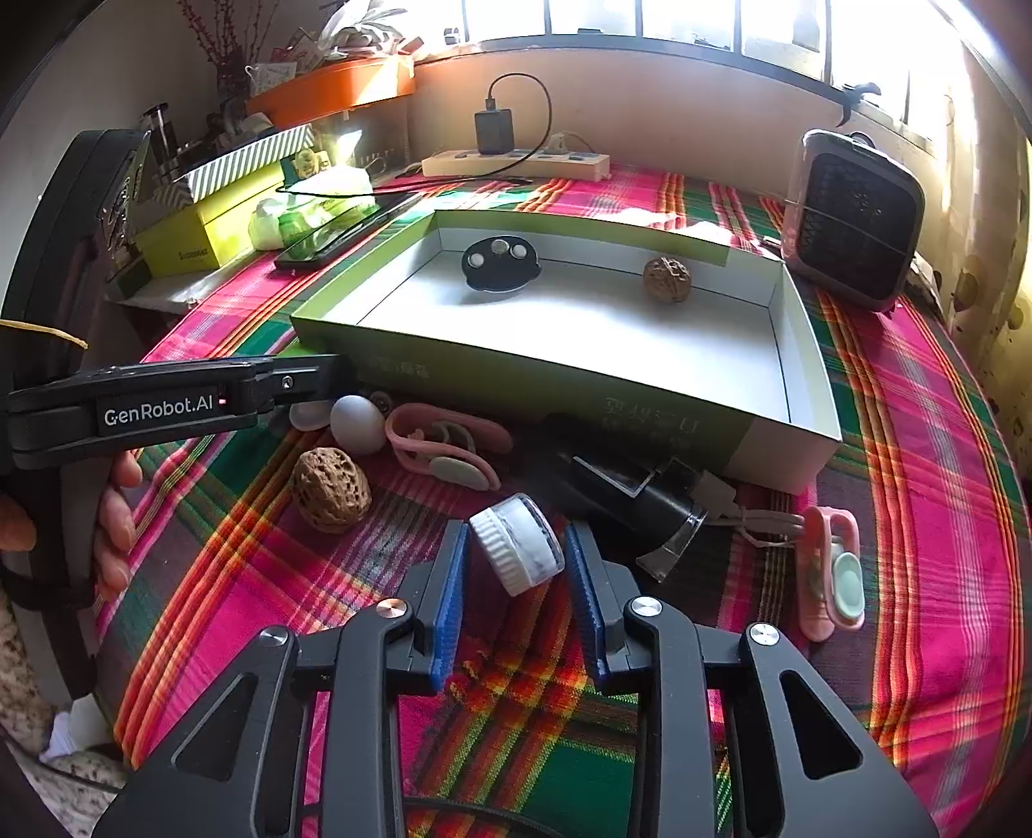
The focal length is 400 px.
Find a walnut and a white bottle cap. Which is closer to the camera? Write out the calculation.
Walnut: at (666, 279), depth ≈ 20.1 cm
White bottle cap: at (516, 545), depth ≈ 10.3 cm
Comparison: 10.3 < 20.1
Closer to the camera: white bottle cap
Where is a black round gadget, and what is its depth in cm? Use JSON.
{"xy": [500, 263], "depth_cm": 22.2}
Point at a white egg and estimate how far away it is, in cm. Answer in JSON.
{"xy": [357, 424], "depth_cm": 14.4}
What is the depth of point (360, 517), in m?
0.131
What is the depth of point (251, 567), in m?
0.126
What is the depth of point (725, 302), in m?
0.214
